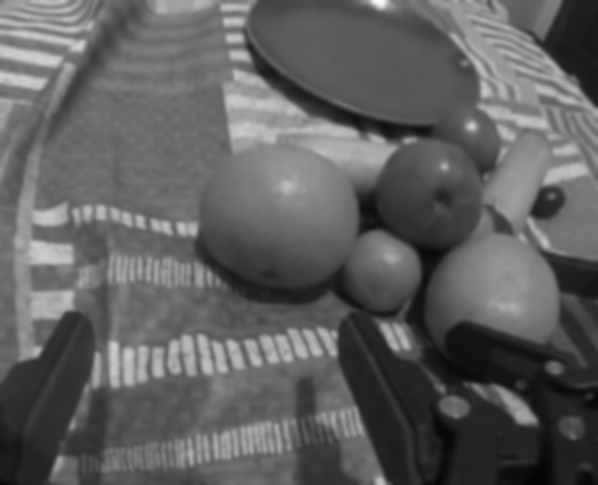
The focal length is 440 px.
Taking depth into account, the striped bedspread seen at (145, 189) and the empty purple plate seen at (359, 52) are 221 millimetres apart.
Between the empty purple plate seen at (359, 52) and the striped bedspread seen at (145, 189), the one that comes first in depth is the striped bedspread.
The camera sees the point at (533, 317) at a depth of 158 millimetres.
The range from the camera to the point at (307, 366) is 164 millimetres.
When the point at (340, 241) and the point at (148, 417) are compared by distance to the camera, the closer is the point at (148, 417).
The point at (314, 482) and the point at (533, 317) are 104 millimetres apart.
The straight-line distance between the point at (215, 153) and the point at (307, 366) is 135 millimetres.
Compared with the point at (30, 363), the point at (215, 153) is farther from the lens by 161 millimetres.
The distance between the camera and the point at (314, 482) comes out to 137 millimetres.
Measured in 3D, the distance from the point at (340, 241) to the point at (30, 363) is 126 millimetres.
